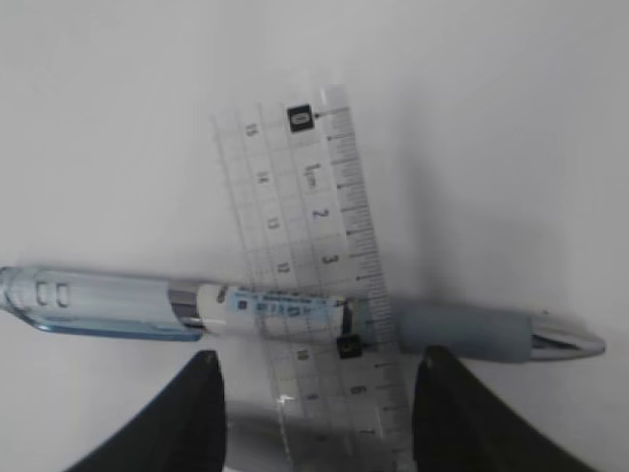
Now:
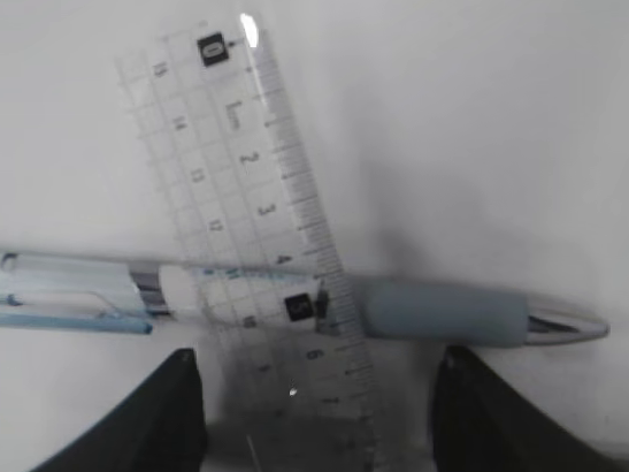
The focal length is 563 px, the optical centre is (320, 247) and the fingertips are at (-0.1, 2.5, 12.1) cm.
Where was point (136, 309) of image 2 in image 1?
[170, 321]
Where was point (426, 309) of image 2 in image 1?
[444, 328]
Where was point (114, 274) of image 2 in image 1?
[151, 291]
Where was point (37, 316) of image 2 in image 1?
[87, 326]
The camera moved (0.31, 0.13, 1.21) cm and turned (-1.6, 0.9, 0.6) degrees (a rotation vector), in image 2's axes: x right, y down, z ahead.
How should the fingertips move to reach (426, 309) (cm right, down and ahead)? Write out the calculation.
Match in image 1: (444, 328)
Lens distortion: small
With the camera's turn undone = (444, 328) rotated by (1.6, -0.9, -0.6) degrees = (435, 311)
Shift in x = 435 - 426 = 9 px, too small to triangulate
Estimated depth ≈ 11.0 cm
Right of the camera = (x - centre x) · depth / focal length = (426 - 320) · 11.0 / 563 = 2.1 cm
Down from the camera = (y - centre y) · depth / focal length = (309 - 247) · 11.0 / 563 = 1.2 cm
From the fingertips = (right, down, depth) - fingertips = (2.1, 1.2, 11.0) - (-0.1, 2.5, 12.1) = (2.2, -1.3, -1.1) cm
Between the fingers? maybe
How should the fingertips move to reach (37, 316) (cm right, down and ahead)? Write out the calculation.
Match in image 1: (87, 326)
Lens distortion: small
With the camera's turn undone = (87, 326) rotated by (1.6, -0.9, -0.6) degrees = (78, 313)
Shift in x = 78 - 37 = 41 px
Pixels from centre = 78 - 320 = -242 px
Depth = (focal length · move right - pixels from centre · move ahead) / shift = (563 · 0.31 - (-242) · 1.21) / 41 = (174.53 - (-292.82)) / 41 = 467.35 / 41 = 11.4 cm
Right of the camera = (x - centre x) · depth / focal length = (37 - 320) · 11.4 / 563 = -5.7 cm
Down from the camera = (y - centre y) · depth / focal length = (316 - 247) · 11.4 / 563 = 1.4 cm
From the fingertips = (right, down, depth) - fingertips = (-5.7, 1.4, 11.4) - (-0.1, 2.5, 12.1) = (-5.6, -1.1, -0.7) cm
Between the fingers? no
